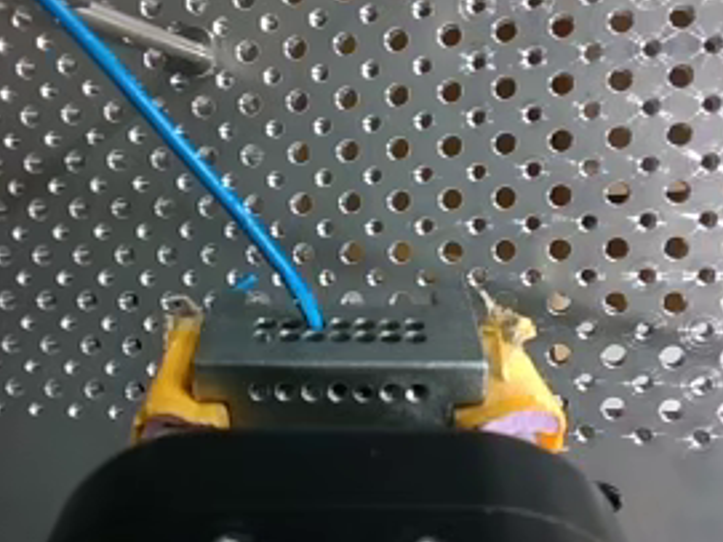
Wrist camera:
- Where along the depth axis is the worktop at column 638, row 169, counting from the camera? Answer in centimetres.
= 29.3
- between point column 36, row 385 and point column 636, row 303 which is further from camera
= point column 36, row 385
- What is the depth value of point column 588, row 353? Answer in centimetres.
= 30.4
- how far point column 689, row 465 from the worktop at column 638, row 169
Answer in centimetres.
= 11.2
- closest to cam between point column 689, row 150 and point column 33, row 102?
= point column 689, row 150
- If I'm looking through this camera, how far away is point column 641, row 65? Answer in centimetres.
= 28.9
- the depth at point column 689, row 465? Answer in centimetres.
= 30.1
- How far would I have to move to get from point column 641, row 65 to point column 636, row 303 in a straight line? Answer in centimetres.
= 8.5
